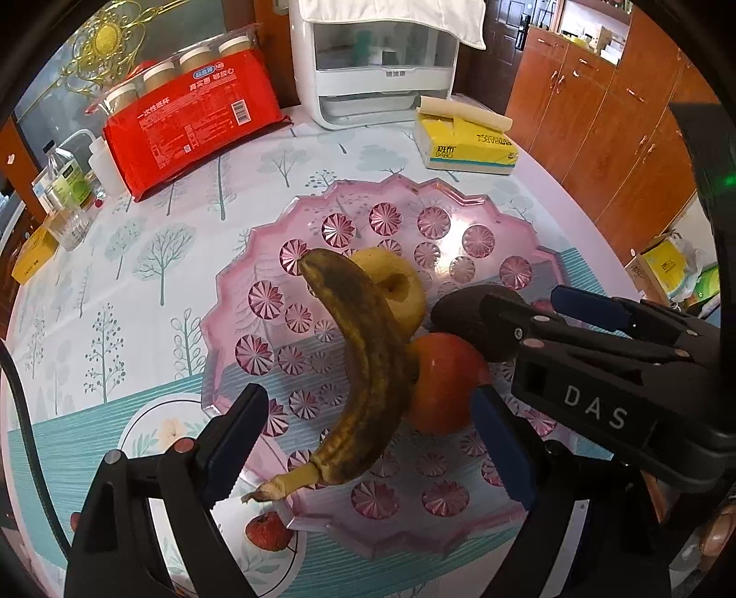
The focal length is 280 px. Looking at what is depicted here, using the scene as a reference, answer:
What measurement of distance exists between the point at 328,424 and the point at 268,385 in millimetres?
48

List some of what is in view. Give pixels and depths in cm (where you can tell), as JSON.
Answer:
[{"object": "glass", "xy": [72, 229]}, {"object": "dark brown oval fruit", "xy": [456, 313], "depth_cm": 19.2}, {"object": "yellow apple", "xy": [396, 285], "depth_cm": 19.2}, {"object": "pink cut-glass plate", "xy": [230, 285]}, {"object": "browned banana", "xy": [368, 359], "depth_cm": 14.6}, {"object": "yellow tissue box", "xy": [465, 143], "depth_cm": 30.1}]

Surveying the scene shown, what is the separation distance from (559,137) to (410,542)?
202.3cm

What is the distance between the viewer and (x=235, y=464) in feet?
0.258

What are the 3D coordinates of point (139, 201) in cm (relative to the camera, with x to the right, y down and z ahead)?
(-37.3, -18.2, 32.7)

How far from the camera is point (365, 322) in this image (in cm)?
14.8

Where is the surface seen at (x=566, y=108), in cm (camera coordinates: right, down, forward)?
(120.3, -122.4, 103.8)

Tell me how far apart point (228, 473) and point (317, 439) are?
0.328 feet

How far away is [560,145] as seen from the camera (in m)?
1.230

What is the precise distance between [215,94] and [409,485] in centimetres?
51.9

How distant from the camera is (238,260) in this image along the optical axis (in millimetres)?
186

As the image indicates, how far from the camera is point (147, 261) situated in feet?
0.885

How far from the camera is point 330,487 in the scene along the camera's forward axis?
13.6cm

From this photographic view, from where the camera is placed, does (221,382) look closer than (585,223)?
Yes

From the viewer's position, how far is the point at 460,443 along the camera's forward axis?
17.4cm

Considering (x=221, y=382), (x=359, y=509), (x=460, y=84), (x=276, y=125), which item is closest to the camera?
(x=359, y=509)

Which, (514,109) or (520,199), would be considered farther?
(514,109)

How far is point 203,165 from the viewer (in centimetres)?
35.7
